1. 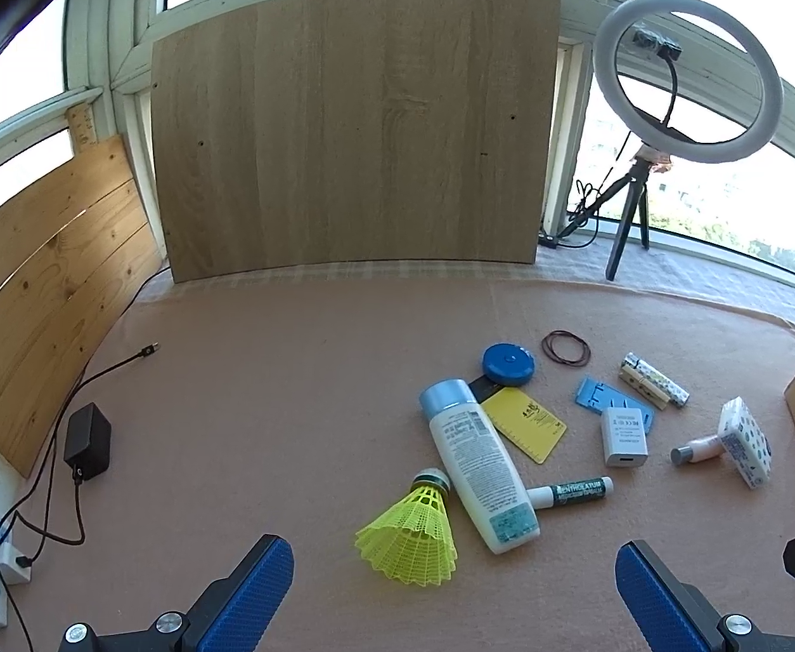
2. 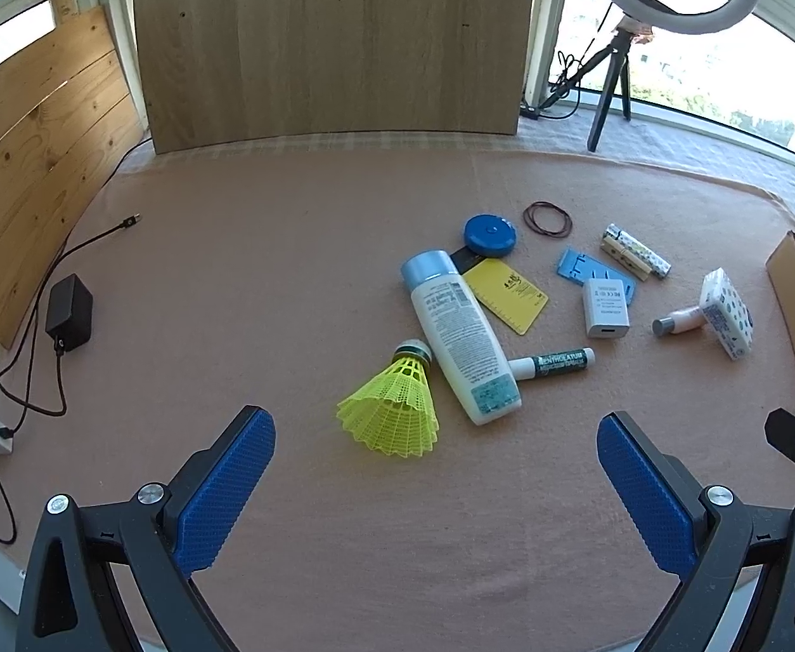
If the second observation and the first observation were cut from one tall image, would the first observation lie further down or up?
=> up
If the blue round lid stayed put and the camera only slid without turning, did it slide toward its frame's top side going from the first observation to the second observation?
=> no
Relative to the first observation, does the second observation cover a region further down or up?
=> down
